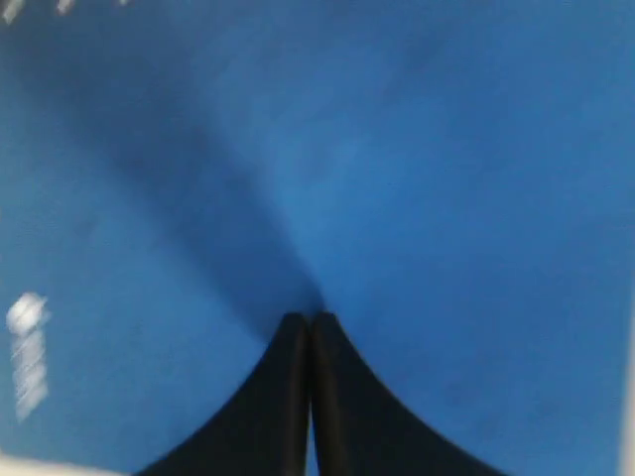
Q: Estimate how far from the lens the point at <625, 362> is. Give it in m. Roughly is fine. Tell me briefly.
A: The estimated depth of the point at <625, 362> from the camera is 0.11 m.
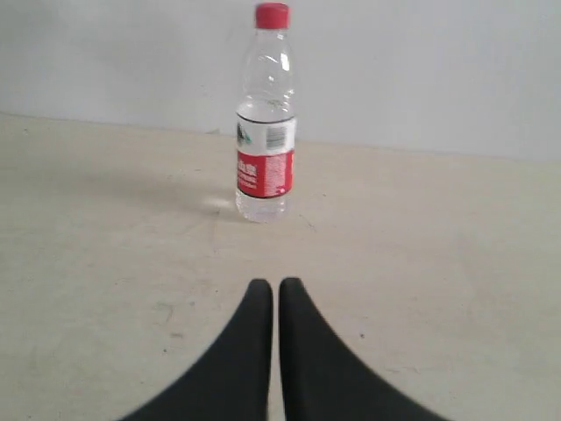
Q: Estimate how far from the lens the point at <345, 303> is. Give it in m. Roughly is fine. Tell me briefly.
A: The estimated depth of the point at <345, 303> from the camera is 0.38 m.
